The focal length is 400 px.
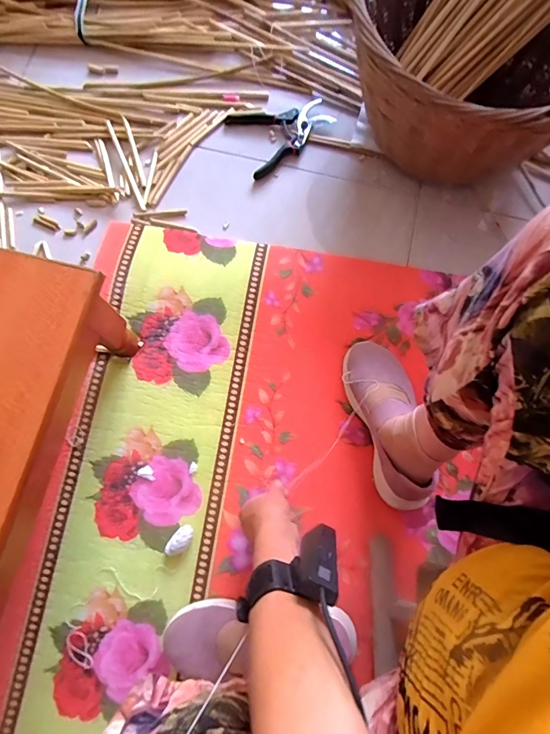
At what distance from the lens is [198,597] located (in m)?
0.56

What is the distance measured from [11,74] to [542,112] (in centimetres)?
86.8

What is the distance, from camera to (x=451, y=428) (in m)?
0.38

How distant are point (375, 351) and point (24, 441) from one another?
474mm

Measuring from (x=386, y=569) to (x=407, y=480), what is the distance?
142 mm

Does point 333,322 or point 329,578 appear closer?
point 329,578

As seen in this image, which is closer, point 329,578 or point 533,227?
point 533,227

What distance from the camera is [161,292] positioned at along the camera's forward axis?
649mm

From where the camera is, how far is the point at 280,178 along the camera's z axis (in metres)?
0.72

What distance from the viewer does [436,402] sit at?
37.6cm

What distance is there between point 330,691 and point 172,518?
0.38 metres

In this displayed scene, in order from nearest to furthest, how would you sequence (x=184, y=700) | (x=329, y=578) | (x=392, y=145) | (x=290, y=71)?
(x=329, y=578)
(x=184, y=700)
(x=392, y=145)
(x=290, y=71)

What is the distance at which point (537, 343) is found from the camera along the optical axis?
243 millimetres

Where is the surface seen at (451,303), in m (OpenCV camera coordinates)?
(0.163, -0.059, 0.367)

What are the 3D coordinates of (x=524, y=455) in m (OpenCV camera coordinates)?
(0.182, 0.065, 0.289)

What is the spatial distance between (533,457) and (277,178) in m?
0.62

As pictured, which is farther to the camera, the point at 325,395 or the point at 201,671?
the point at 325,395

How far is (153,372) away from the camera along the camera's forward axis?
2.072 feet

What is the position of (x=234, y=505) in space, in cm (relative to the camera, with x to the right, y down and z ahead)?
(-6.0, 20.6, 59.1)

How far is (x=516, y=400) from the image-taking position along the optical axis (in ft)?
0.87

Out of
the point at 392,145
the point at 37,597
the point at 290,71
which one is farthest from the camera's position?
the point at 290,71

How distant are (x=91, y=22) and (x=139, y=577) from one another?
97.5 centimetres

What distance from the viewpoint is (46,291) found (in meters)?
0.42
